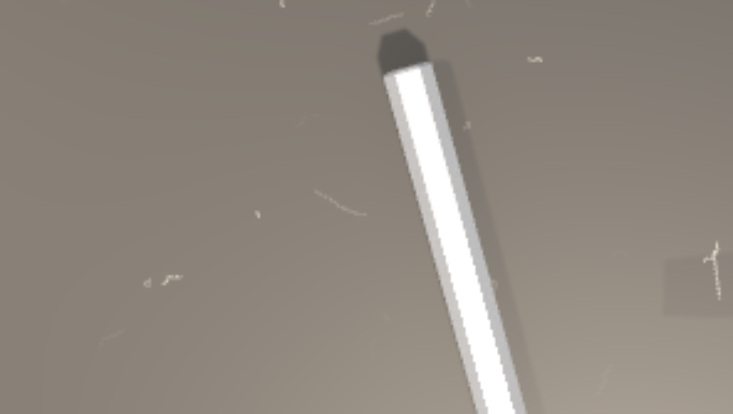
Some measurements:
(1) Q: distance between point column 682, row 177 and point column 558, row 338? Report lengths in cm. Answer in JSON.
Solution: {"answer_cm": 4.1}
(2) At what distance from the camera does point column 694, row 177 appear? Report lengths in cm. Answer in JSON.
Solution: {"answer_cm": 22.8}
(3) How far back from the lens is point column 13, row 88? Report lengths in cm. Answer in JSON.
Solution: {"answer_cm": 23.1}
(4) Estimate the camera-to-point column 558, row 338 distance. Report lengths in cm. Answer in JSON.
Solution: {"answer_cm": 23.5}
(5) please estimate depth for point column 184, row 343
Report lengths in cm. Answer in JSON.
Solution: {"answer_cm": 23.8}
